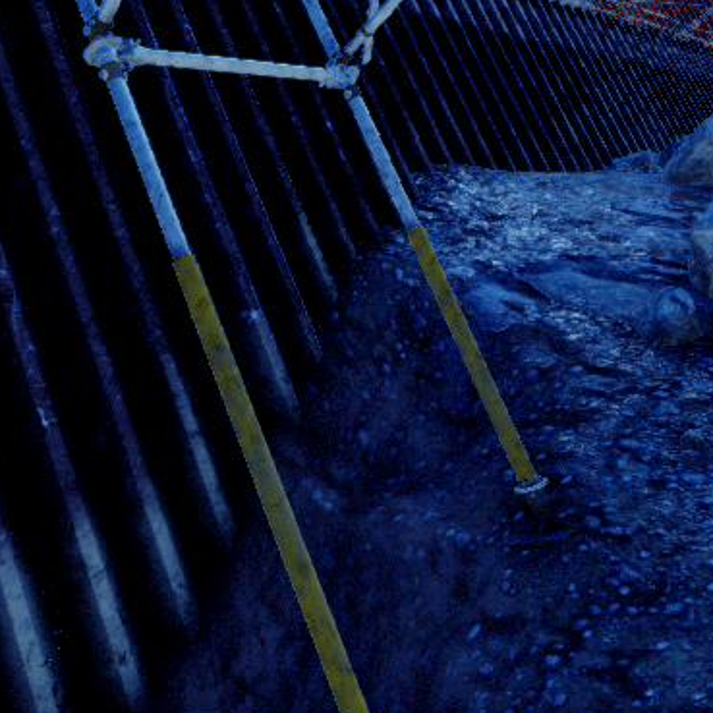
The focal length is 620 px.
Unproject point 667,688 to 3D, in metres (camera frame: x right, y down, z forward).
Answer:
(0.98, 1.07, 2.23)

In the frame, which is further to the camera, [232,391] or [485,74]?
[485,74]

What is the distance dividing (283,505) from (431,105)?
25.4 ft

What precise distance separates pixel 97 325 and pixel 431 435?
103 inches

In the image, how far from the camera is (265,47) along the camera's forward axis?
6694 millimetres

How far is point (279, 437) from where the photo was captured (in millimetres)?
5094

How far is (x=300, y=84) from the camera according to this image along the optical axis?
6.97 metres

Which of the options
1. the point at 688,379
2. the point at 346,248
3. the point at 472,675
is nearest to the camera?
the point at 472,675

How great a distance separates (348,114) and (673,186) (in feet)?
13.6

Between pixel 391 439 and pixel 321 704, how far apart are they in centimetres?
199

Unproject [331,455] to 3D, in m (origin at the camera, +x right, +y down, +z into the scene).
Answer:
(-0.23, 0.78, 5.01)

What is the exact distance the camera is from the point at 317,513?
14.7 ft

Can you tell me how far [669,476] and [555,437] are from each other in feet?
2.34

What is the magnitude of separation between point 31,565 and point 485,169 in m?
7.23

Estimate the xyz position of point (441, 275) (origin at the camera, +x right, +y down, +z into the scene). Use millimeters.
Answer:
(429, -440, 3401)

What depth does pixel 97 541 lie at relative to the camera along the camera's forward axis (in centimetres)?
387

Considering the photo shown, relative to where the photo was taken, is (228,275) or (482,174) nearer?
(228,275)

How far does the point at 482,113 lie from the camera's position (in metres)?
9.47

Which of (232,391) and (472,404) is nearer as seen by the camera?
(232,391)

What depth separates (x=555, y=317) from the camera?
5.17 metres

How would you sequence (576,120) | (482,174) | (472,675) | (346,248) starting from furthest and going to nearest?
(576,120), (482,174), (346,248), (472,675)

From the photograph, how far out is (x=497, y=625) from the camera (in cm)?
301

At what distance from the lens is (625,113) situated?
44.1 feet
